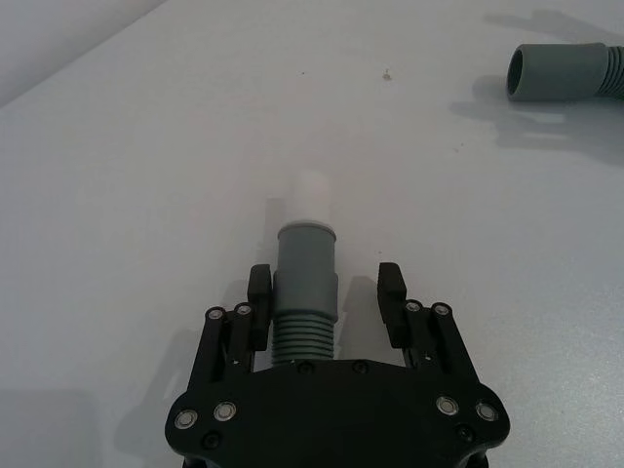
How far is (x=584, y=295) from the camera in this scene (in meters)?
0.16

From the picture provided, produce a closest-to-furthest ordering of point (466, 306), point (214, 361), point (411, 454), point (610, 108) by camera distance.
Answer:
1. point (411, 454)
2. point (214, 361)
3. point (466, 306)
4. point (610, 108)

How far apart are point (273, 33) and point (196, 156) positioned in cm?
10.1

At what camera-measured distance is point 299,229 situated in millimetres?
155

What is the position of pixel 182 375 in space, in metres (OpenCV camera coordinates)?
(-0.047, 0.051, 0.139)

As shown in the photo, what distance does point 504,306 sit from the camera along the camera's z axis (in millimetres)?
156

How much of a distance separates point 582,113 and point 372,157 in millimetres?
133

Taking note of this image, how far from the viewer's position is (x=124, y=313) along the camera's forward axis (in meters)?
0.15

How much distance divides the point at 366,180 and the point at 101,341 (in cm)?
12.8

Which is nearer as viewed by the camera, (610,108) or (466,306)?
(466,306)

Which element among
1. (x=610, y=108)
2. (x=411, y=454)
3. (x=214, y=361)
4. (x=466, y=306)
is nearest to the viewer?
(x=411, y=454)

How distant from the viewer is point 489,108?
0.21m

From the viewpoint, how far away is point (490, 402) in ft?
0.33

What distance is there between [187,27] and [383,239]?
17.5 cm

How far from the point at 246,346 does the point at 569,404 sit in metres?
0.12

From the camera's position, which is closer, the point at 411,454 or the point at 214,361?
the point at 411,454

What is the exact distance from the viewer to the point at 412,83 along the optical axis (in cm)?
21.6

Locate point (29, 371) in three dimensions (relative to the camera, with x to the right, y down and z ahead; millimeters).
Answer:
(-98, 48, 133)

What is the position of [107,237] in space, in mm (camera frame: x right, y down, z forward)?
(-85, 1, 159)

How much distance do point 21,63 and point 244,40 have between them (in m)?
0.12

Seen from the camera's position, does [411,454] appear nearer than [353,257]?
Yes

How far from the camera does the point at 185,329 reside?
146mm

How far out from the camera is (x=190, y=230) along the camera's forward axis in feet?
0.54
